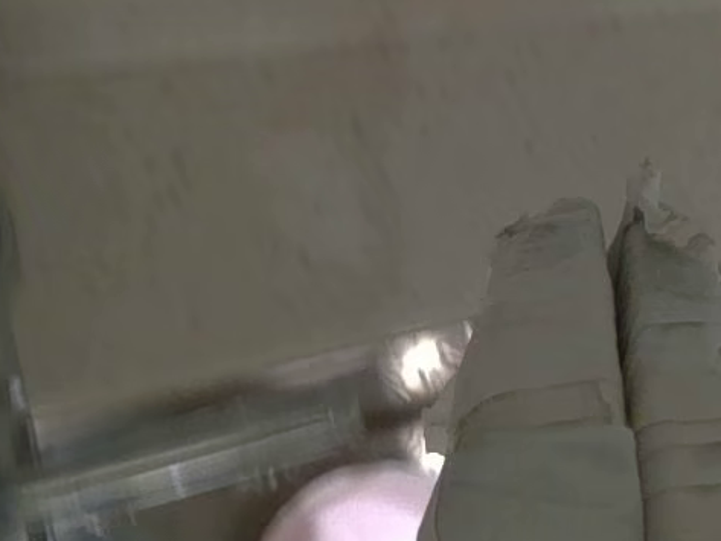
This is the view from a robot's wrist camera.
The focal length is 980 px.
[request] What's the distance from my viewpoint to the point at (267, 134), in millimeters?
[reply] Estimated at 296 millimeters.
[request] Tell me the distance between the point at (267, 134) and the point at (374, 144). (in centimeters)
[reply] Looks like 3.2 centimeters.
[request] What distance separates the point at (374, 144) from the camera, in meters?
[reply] Somewhere near 0.303 meters.
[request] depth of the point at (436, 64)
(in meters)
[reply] Approximately 0.314 meters.
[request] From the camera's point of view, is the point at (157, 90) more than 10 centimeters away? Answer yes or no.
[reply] yes
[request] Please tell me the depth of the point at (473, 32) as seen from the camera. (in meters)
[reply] Depth: 0.319 meters.
